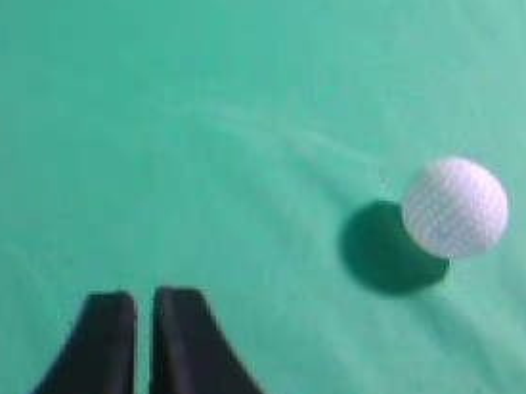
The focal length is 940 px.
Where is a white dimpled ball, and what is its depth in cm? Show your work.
Position in the image: (454, 205)
Edge pixels: (455, 157), (455, 257)
Size in the image = 257 - 157 = 100 px
Actual size ≈ 3.9 cm
Depth = focal length · actual size / size in the image = 940 · 3.9 / 100 = 36.7 cm
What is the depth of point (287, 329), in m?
0.346
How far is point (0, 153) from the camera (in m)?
0.354
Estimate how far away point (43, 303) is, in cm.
32.0
